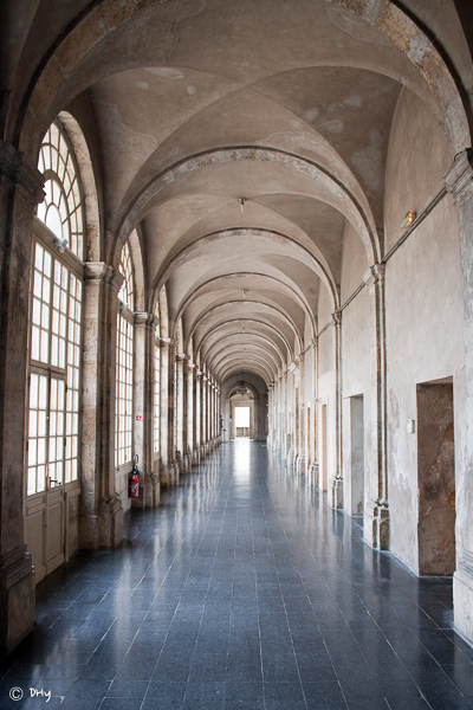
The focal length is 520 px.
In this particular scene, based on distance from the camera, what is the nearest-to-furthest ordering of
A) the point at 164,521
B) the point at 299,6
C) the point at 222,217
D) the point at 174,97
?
the point at 299,6 < the point at 174,97 < the point at 164,521 < the point at 222,217

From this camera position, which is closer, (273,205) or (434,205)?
(434,205)

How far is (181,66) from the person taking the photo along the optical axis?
675cm

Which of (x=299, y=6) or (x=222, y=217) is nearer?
(x=299, y=6)

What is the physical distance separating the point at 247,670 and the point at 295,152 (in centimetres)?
785

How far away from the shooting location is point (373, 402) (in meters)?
8.62

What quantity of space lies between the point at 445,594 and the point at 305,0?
6914mm

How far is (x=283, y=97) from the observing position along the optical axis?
25.0ft

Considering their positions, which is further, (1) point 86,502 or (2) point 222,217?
(2) point 222,217

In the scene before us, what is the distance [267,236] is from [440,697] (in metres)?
11.3

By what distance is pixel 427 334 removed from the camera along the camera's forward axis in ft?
21.2

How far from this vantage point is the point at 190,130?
8.26m

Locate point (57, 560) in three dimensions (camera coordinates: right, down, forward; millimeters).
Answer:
(-2403, 2752, 6941)

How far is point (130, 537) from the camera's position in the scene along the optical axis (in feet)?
28.6

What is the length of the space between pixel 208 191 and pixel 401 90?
4.54 meters

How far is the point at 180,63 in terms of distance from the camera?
6668 mm

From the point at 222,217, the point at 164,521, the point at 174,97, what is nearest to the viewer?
the point at 174,97

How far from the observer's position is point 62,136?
7.22 meters

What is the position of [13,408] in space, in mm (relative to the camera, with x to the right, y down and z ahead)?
(-1996, 482, 4633)

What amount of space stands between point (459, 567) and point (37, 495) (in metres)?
4.76

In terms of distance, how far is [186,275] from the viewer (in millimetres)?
15953

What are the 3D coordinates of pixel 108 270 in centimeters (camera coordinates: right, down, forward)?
(-205, -135, 827)

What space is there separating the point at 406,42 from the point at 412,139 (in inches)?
81.9
